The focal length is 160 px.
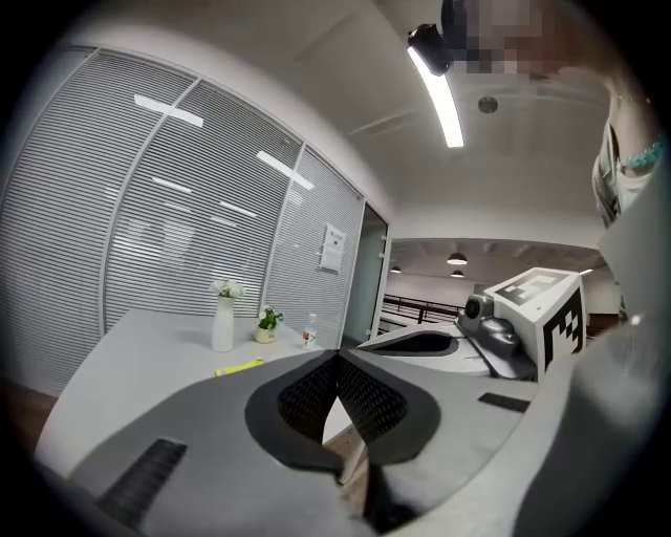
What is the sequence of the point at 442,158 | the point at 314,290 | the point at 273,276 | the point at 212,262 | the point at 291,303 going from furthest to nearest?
the point at 442,158 > the point at 314,290 > the point at 291,303 > the point at 273,276 > the point at 212,262

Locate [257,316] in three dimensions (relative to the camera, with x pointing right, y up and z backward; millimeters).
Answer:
(-641, -383, -1175)

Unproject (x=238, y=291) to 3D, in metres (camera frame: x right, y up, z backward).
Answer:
(-0.411, -0.093, -0.599)

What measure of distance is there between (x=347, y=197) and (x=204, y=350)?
203.3 centimetres

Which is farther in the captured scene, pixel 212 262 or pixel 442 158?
pixel 442 158

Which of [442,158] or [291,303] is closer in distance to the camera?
[291,303]

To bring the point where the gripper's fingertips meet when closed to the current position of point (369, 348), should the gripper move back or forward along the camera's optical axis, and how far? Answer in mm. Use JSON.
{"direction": "forward", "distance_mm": 21}

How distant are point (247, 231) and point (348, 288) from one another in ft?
4.544

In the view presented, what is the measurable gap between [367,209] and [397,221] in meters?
0.867

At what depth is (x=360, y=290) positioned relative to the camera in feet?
9.396

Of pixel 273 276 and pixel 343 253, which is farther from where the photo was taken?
pixel 343 253

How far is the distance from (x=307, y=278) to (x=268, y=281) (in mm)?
411

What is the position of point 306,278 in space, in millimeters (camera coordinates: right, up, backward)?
(-295, -93, -1545)

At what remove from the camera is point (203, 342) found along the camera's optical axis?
56.2cm

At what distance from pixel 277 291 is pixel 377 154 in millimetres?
2792

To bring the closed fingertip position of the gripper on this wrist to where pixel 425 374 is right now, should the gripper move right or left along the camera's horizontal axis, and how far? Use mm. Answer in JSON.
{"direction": "right", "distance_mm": 34}

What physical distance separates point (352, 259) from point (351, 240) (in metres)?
0.250

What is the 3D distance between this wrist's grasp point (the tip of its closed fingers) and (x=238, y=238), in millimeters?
1208

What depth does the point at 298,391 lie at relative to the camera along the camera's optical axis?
61 mm

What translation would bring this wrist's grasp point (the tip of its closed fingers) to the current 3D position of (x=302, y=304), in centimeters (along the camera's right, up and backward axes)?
(-34.4, -30.0, -141.3)

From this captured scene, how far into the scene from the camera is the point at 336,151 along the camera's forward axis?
66.09 inches

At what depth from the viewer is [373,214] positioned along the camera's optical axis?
252.1 centimetres

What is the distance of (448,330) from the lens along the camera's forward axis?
0.129 meters

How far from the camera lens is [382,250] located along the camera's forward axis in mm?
2841

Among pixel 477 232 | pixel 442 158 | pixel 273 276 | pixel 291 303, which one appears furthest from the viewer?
pixel 442 158

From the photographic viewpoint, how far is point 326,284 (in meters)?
1.756

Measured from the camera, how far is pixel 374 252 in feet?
9.460
